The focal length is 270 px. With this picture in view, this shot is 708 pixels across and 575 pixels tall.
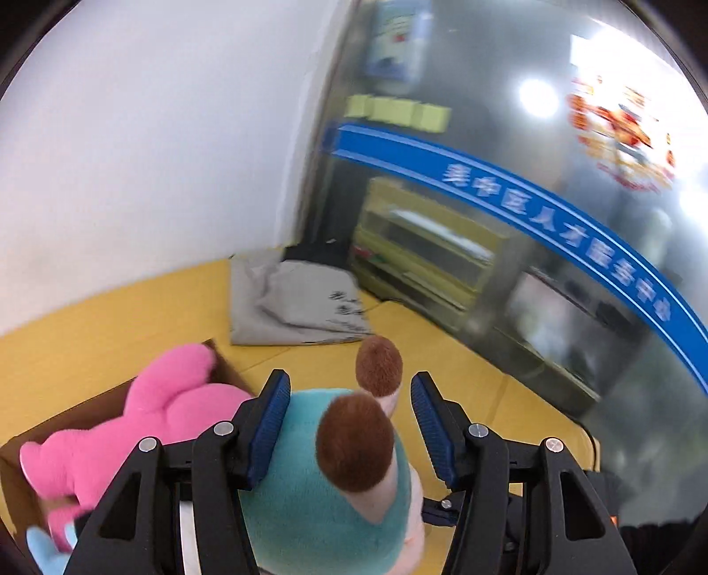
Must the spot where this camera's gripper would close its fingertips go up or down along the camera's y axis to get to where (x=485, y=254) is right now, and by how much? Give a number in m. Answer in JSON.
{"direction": "up", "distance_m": 0.159}

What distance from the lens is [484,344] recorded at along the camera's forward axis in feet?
2.204

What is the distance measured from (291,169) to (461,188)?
0.491 meters

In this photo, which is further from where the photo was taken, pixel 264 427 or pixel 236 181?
pixel 236 181

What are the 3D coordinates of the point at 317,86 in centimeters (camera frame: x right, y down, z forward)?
(-9.5, -63.6, 60.4)

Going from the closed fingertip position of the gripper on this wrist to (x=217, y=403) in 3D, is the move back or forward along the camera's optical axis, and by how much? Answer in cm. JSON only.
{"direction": "forward", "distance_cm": 12.3}

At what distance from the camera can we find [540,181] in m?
0.452

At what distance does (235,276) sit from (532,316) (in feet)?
2.443

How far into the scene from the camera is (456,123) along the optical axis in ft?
1.717

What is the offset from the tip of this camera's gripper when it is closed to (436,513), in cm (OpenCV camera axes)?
(5.8, 10.5, 0.5)

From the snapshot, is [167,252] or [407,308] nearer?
[167,252]

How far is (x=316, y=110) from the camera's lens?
0.659 metres

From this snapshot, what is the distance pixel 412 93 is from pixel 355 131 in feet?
0.690

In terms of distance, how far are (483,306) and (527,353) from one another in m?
0.178

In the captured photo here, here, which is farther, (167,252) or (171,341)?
(167,252)

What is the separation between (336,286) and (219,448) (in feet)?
1.945

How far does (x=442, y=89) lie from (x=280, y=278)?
2.098ft

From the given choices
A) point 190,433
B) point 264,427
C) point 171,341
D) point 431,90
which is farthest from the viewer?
point 431,90

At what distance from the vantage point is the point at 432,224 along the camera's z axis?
26.36 inches

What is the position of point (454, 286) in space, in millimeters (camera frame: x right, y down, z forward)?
(276, -48, 685)

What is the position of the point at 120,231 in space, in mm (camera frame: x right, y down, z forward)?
(-526, -167, 442)

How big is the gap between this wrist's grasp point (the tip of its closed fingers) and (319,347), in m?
0.423

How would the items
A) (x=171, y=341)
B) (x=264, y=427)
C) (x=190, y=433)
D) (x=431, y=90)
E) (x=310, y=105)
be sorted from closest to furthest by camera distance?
1. (x=264, y=427)
2. (x=190, y=433)
3. (x=171, y=341)
4. (x=431, y=90)
5. (x=310, y=105)

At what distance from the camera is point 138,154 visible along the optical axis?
382 millimetres

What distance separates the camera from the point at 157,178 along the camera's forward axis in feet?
1.487

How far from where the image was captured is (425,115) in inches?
22.14

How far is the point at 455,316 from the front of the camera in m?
0.704
